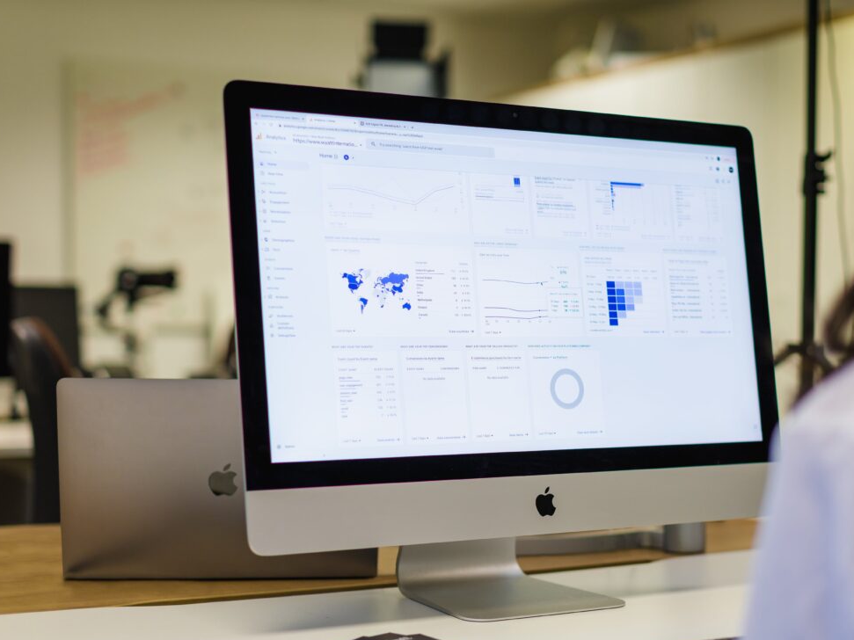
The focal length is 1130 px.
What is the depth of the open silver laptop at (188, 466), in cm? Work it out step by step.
Edge pixels: (61, 550), (377, 550)
Actual span ≈ 31.6 cm
Span in pixels = 377 − 61 = 316 px
Distance = focal length × actual span ÷ span in pixels = 1130 × 31.6 ÷ 316 = 113.0 cm
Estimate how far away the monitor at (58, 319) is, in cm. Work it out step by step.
Edge pixels: (73, 285), (73, 365)
Actual span ≈ 24.6 cm
Span in pixels = 365 − 285 = 80 px
Distance = focal length × actual span ÷ span in pixels = 1130 × 24.6 ÷ 80 = 347.5 cm
